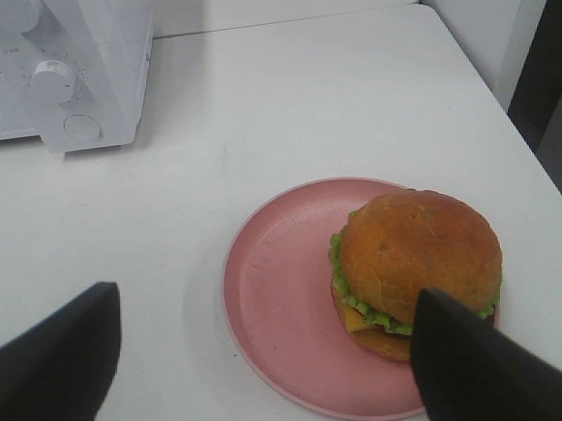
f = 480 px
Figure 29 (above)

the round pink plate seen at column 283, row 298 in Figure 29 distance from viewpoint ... 15.3 in
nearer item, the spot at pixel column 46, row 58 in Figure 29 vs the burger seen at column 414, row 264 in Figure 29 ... the burger seen at column 414, row 264 in Figure 29
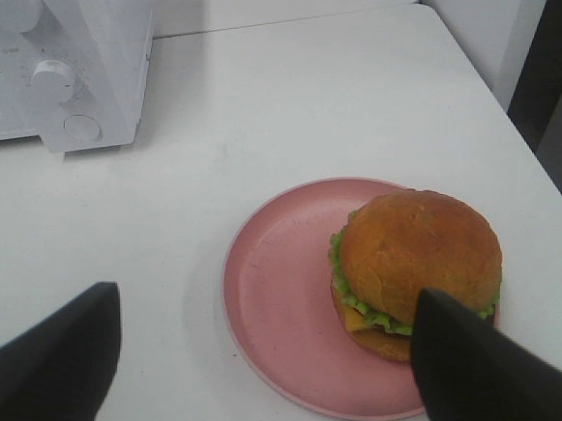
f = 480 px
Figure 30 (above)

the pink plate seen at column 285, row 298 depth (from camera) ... 15.3 in
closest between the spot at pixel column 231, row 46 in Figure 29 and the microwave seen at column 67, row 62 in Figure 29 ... the microwave seen at column 67, row 62 in Figure 29
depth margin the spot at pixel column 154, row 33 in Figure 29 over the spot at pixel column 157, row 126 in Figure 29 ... 4.9 in
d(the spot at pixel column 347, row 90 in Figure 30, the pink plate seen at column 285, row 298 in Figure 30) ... 11.3 in
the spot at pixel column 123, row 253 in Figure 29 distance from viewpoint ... 17.4 in
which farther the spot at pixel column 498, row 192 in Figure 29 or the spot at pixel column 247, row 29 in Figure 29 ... the spot at pixel column 247, row 29 in Figure 29
